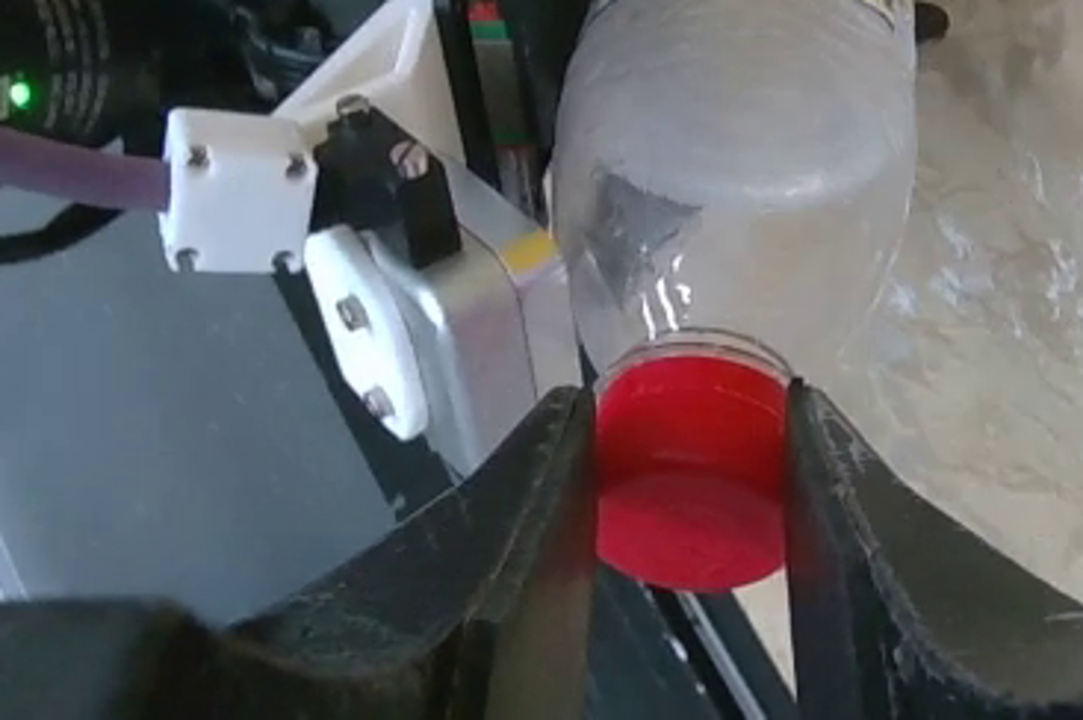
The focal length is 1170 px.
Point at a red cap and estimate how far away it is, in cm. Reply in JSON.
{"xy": [694, 473], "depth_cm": 13.9}
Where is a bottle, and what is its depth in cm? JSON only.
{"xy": [733, 140], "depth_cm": 18.3}
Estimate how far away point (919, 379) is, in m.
0.365
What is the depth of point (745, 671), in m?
0.428
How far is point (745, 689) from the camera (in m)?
0.429
